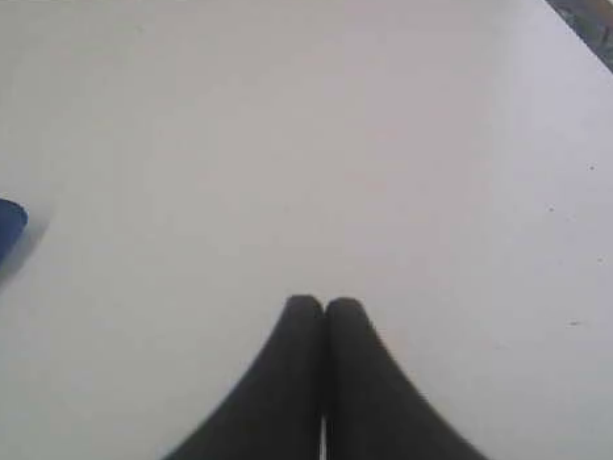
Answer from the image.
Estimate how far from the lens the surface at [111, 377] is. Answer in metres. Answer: 0.313
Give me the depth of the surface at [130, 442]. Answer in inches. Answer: 11.3
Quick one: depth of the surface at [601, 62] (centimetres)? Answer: 53.1
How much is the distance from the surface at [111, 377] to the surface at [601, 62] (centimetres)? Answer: 45.3
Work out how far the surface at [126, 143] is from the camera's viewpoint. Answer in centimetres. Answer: 46.3
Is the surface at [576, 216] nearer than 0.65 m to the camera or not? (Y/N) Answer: Y.
